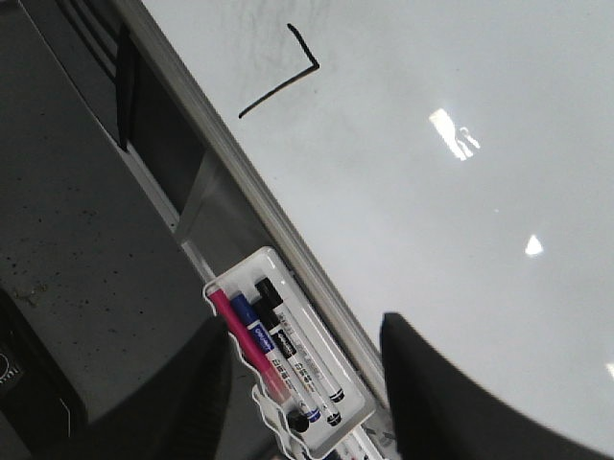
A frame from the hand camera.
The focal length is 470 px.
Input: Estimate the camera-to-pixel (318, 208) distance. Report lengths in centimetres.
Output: approx. 32.6 cm
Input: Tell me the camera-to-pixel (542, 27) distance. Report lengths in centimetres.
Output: approx. 25.7 cm
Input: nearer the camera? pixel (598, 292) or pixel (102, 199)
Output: pixel (598, 292)
